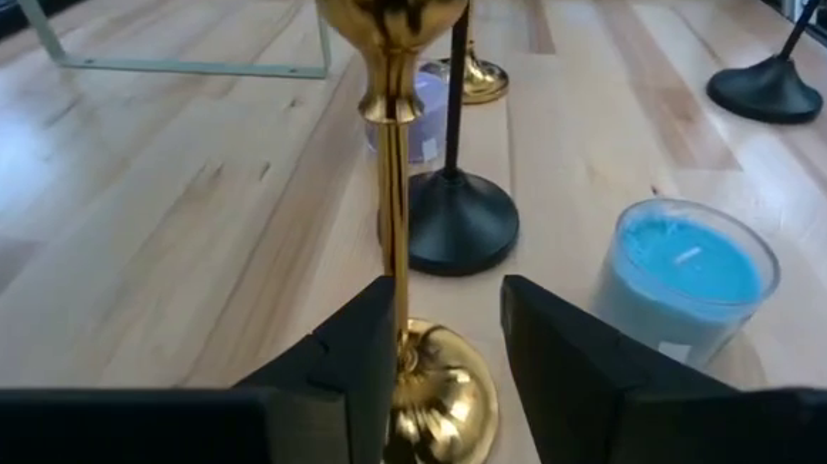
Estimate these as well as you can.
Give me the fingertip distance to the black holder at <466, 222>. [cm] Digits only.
10.6

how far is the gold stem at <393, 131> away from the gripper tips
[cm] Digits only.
4.4

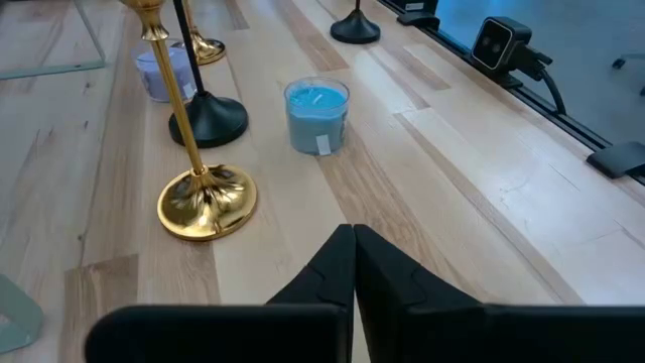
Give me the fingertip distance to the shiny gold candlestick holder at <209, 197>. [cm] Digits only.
14.2

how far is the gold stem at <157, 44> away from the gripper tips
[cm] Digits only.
13.3

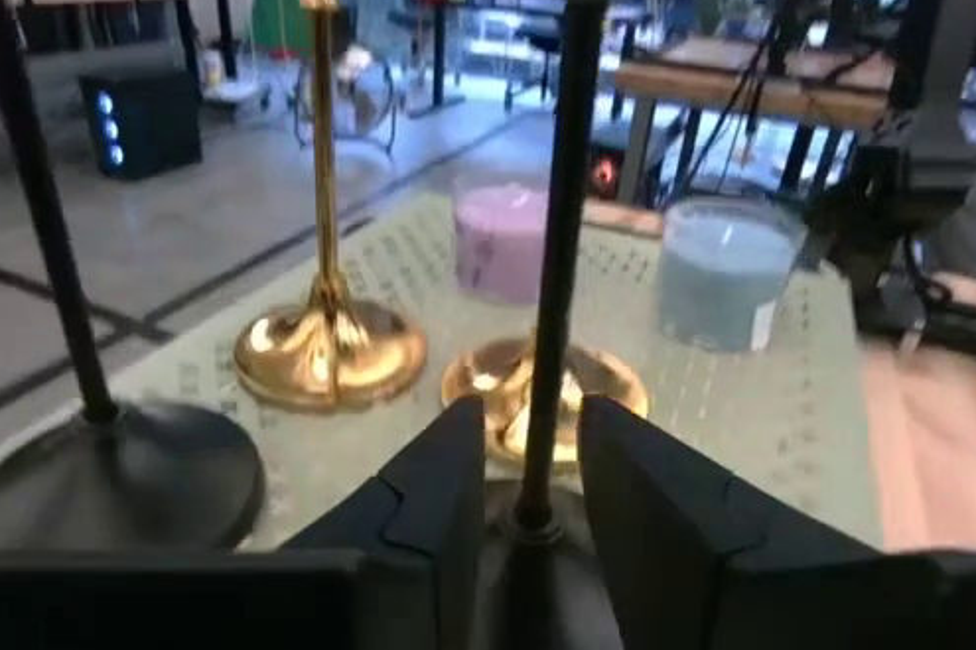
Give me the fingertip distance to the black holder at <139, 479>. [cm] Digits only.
12.9

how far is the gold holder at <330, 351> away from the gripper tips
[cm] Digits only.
13.8

